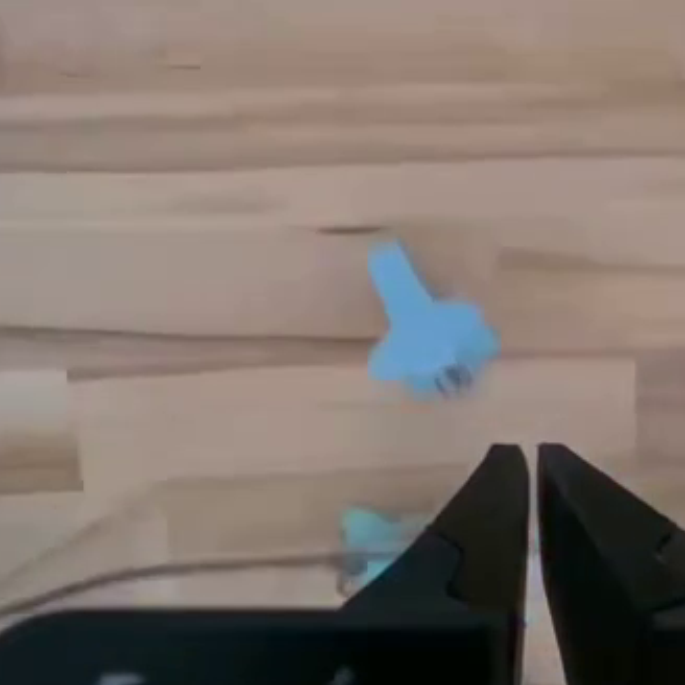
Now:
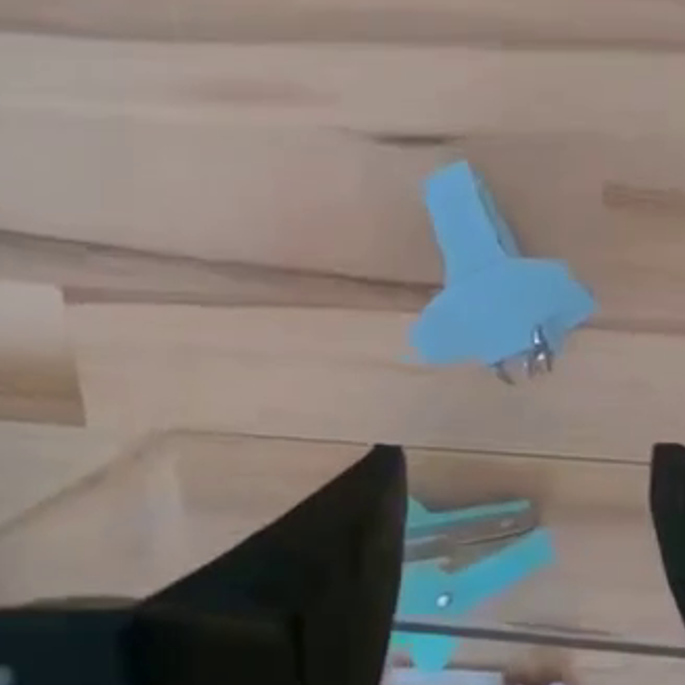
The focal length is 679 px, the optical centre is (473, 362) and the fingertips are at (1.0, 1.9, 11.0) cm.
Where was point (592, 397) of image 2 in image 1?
[506, 410]
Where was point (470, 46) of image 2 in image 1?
[390, 163]
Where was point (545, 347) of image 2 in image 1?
[467, 372]
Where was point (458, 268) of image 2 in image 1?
[399, 314]
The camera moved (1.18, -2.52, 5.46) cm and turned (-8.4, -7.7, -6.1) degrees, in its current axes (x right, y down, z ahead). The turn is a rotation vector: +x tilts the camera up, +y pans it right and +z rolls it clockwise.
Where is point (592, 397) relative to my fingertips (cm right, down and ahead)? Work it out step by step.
Match in image 1: (506, 410)
Lens distortion: small
Without the rotation = (506, 410) rotated by (8.4, 7.7, 6.1) degrees = (599, 319)
Shift in y = 319 - 397 = -78 px
Pixels from centre = 319 - 362 = -43 px
Depth = (focal length · move down - pixels from centre · move ahead) / shift = (679 · (-2.52) - (-43) · 5.46) / (-78) = (-1711.08 - (-234.78)) / (-78) = -1476.3 / (-78) = 18.9 cm
Right of the camera = (x - centre x) · depth / focal length = (592 - 473) · 18.9 / 679 = 3.3 cm
Down from the camera = (y - centre y) · depth / focal length = (397 - 362) · 18.9 / 679 = 1.0 cm
Offset = (right, down, depth) - fingertips = (3.3, 1.0, 18.9) - (1.0, 1.9, 11.0) = (2.3, -0.9, 7.9) cm
Between the fingers? no
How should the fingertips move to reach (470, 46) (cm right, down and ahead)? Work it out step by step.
Match in image 1: (390, 163)
Lens distortion: small
Without the rotation = (390, 163) rotated by (8.4, 7.7, 6.1) degrees = (508, 47)
Shift in x = 508 - 470 = 38 px
Pixels from centre = 508 - 473 = 35 px
Depth = (focal length · move right - pixels from centre · move ahead) / shift = (679 · 1.18 - 35 · 5.46) / 38 = (801.22 - 191.1) / 38 = 610.12 / 38 = 16.1 cm
Right of the camera = (x - centre x) · depth / focal length = (470 - 473) · 16.1 / 679 = -0.1 cm
Down from the camera = (y - centre y) · depth / focal length = (46 - 362) · 16.1 / 679 = -7.5 cm
Offset = (right, down, depth) - fingertips = (-0.1, -7.5, 16.1) - (1.0, 1.9, 11.0) = (-1.1, -9.4, 5.1) cm
Between the fingers? no
